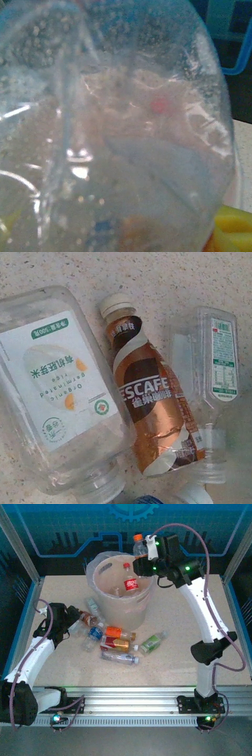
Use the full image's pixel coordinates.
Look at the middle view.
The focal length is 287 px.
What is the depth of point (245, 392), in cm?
34.0
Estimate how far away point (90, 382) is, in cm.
21.3
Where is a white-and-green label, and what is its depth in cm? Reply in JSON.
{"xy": [50, 401], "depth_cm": 19.8}
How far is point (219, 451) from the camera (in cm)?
26.5
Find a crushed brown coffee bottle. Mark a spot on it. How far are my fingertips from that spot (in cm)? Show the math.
Where the fingertips would meet: at (112, 460), depth ≈ 9.3 cm
Crushed brown coffee bottle: at (148, 404), depth ≈ 22.8 cm
Forward = object depth − fingertip depth = 22.8 − 9.3 = 13.5 cm
Right of the fingertips ≈ 3.0 cm
Down from the fingertips ≈ 0.4 cm
Straight-line distance = √(forward² + right² + down²) = √(13.5² + 3.0² + 0.4²) = 13.8 cm
